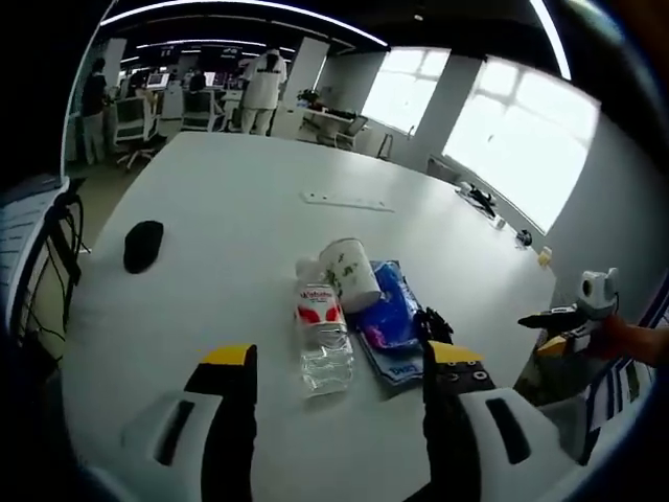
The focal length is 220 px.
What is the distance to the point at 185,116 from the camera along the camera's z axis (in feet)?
5.549

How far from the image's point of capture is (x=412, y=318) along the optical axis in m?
0.285

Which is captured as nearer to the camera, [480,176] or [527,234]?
[527,234]

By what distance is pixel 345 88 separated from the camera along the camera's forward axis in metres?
4.613

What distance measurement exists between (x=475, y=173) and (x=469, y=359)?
2.974m

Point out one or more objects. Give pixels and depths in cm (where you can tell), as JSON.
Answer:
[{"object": "white strip", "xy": [348, 201], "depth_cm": 59.1}, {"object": "white table", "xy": [240, 200], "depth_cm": 42.6}, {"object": "black cable", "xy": [431, 327]}, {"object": "black mouse", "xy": [143, 246]}, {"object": "printed paper cup", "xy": [351, 274], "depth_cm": 26.6}, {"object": "clear water bottle", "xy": [322, 334]}]

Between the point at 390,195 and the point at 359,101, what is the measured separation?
4.751 meters

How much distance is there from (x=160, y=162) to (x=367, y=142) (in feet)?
12.077

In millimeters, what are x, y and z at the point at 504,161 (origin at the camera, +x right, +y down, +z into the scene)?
(1957, -1043, 1934)

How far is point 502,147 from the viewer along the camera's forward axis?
1.917m

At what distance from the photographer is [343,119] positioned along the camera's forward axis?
3.165m

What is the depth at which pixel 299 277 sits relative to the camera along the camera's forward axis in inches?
10.20

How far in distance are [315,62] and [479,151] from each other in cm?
483.9

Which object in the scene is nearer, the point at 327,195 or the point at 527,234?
the point at 327,195

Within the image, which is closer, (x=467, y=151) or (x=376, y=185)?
(x=376, y=185)

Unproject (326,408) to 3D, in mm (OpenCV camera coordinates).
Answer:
(-15, 169, 189)

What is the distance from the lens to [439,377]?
0.227 feet

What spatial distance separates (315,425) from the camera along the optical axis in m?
0.170
